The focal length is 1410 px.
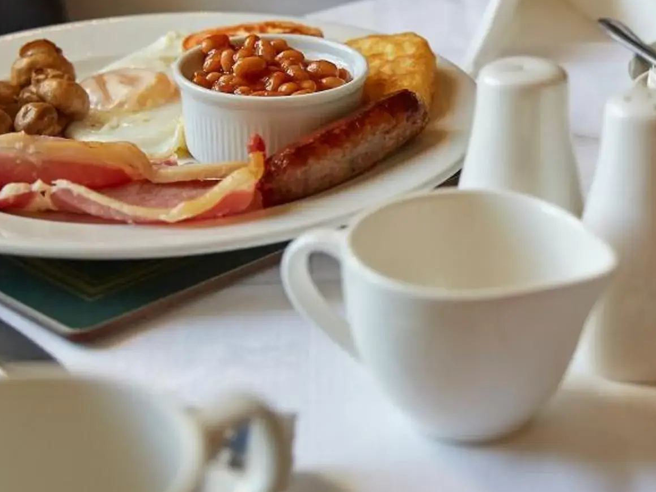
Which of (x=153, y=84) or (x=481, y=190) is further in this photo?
(x=153, y=84)

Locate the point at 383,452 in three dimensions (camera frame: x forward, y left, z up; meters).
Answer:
(0.58, -0.02, -0.08)

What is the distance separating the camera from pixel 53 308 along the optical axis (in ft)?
2.28

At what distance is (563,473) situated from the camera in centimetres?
56

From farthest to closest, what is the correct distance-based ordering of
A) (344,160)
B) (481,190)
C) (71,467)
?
(344,160) → (481,190) → (71,467)

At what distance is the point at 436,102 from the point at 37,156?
25 cm

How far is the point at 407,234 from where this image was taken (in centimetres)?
59

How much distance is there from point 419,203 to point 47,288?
0.21 meters

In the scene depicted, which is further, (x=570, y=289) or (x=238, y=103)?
(x=238, y=103)

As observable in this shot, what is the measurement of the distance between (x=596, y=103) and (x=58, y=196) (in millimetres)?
374

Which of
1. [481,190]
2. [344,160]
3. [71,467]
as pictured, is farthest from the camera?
[344,160]

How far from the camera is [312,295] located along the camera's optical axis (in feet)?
1.95

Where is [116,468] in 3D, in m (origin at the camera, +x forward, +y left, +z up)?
(0.46, 0.07, -0.07)

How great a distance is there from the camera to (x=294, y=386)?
2.08 ft

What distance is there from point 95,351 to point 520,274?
206 millimetres

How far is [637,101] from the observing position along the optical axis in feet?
1.92

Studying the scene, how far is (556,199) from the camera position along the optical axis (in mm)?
660

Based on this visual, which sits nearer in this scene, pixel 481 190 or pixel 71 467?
pixel 71 467

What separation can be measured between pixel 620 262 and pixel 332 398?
138mm

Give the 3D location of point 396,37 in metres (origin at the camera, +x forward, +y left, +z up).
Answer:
(0.92, -0.04, 0.14)

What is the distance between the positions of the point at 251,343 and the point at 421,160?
0.61 ft

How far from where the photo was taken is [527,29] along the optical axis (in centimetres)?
106

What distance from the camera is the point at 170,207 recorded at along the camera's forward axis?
76 cm
